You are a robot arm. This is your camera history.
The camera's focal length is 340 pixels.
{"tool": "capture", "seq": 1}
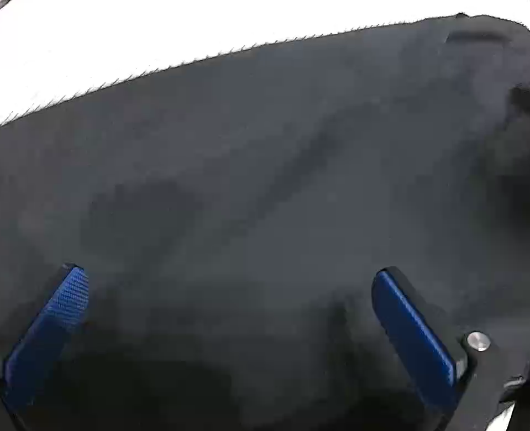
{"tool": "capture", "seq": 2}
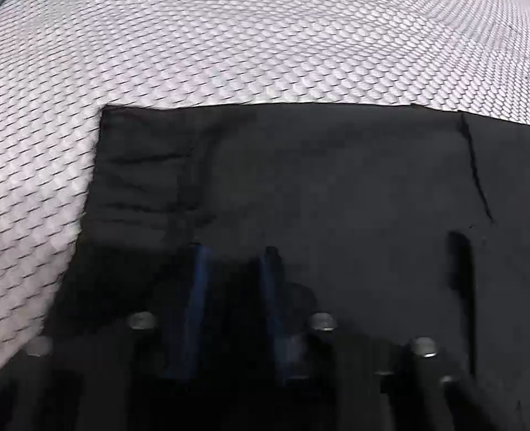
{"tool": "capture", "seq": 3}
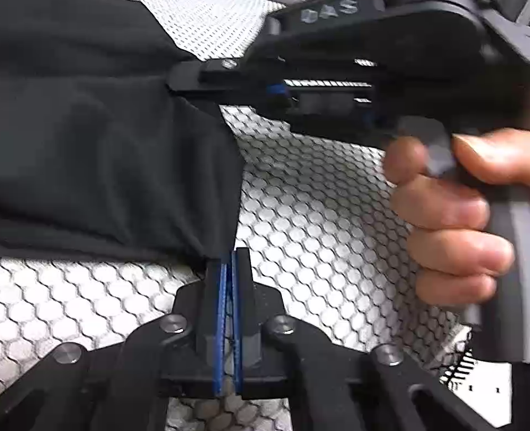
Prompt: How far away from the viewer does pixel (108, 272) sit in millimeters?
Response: 125 mm.

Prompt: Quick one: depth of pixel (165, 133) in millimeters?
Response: 152 mm.

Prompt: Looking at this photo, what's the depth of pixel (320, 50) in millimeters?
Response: 109 mm.

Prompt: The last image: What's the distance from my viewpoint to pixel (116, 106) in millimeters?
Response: 144 mm.

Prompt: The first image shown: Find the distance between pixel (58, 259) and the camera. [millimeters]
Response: 150 mm.

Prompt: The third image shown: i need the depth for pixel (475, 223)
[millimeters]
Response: 114 mm.

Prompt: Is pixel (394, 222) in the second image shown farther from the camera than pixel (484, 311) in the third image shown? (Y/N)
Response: Y.

